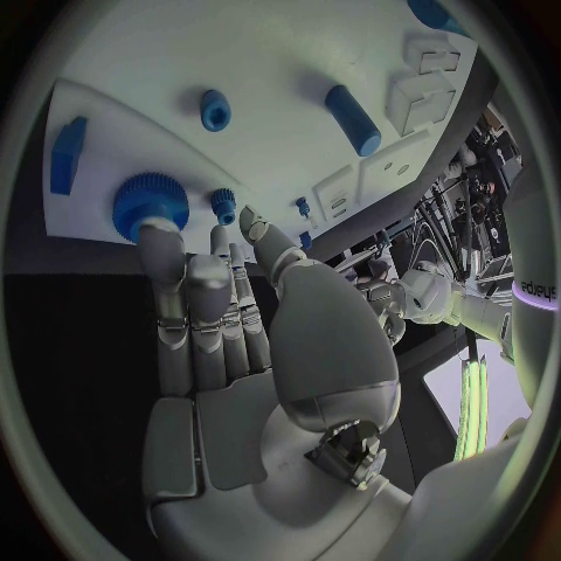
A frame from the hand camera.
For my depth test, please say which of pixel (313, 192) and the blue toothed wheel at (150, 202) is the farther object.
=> pixel (313, 192)
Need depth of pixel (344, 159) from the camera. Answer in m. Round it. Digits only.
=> 0.14
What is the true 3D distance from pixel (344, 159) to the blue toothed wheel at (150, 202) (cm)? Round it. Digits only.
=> 18
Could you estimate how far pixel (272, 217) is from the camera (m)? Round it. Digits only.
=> 0.20
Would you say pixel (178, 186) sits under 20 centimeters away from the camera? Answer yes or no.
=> Yes
